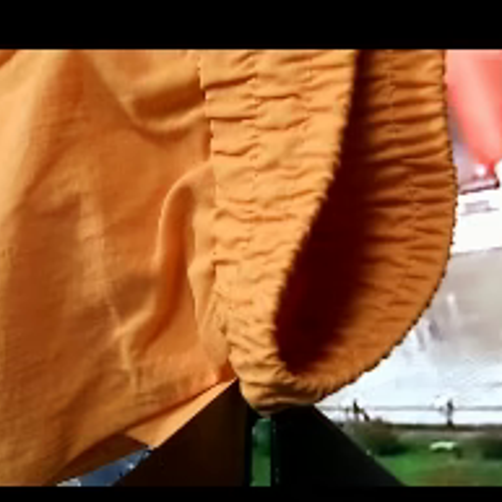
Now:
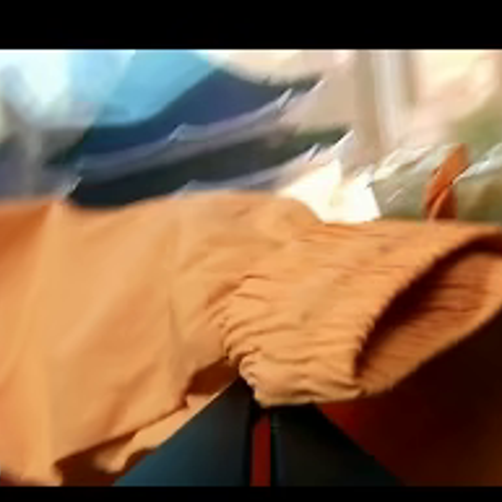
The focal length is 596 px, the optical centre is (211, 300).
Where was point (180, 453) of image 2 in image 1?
on the gripper
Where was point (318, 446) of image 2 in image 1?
on the gripper
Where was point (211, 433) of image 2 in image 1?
on the gripper
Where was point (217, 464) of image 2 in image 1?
on the gripper
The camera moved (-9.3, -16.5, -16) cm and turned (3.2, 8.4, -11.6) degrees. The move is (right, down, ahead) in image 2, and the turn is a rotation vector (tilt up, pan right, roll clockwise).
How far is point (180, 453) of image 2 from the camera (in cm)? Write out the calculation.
In image 1: it moves with the camera, so can't triangulate
Estimated depth ~ 11.4 cm
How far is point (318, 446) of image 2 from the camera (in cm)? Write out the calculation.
In image 1: it moves with the camera, so can't triangulate
Estimated depth ~ 11.8 cm
